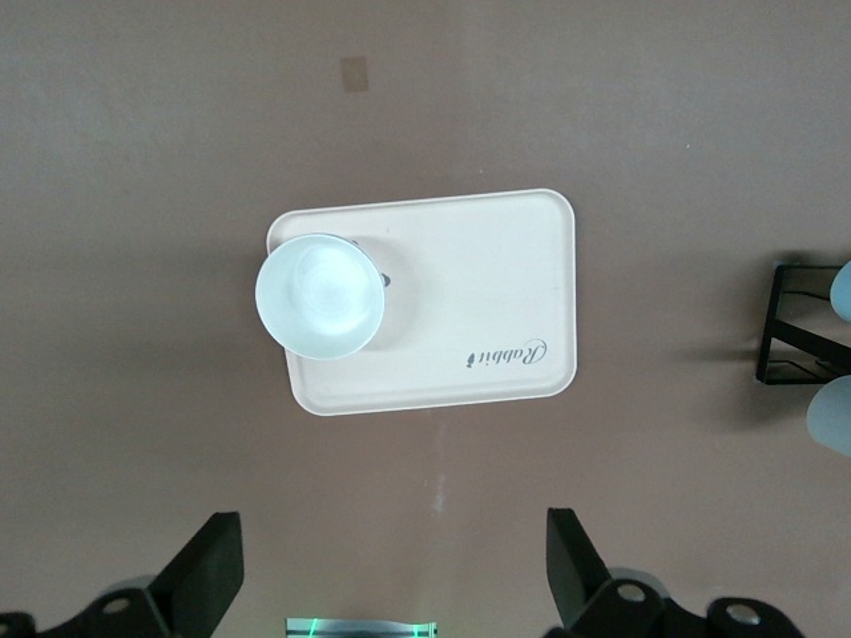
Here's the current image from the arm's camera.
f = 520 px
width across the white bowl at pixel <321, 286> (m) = 0.118
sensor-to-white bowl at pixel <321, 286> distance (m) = 0.516
